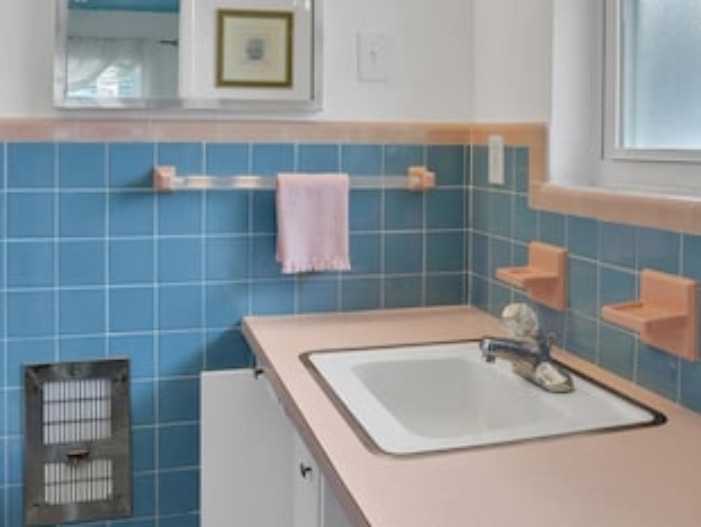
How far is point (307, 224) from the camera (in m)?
1.918
